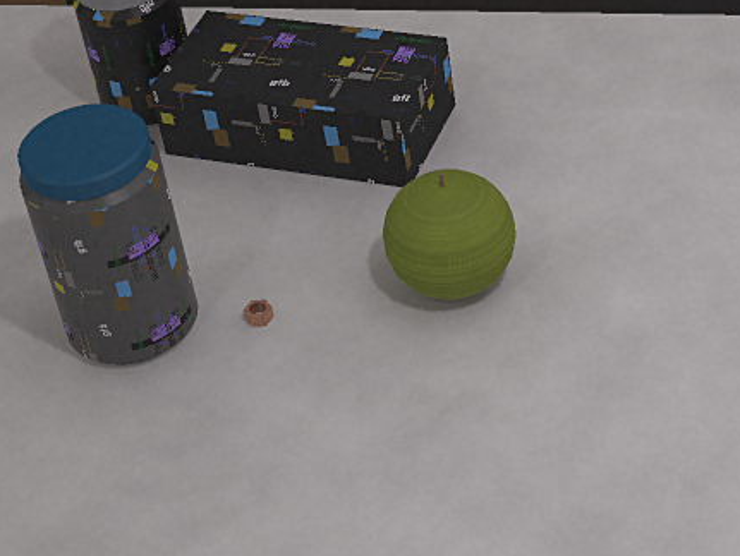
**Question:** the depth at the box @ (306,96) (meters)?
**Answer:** Approx. 1.34m

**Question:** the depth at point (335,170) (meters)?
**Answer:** Approx. 1.36m

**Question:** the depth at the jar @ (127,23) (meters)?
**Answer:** Approx. 1.38m

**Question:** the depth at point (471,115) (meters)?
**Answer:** Approx. 1.40m

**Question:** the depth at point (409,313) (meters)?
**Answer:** Approx. 1.26m

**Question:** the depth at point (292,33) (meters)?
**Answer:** Approx. 1.40m

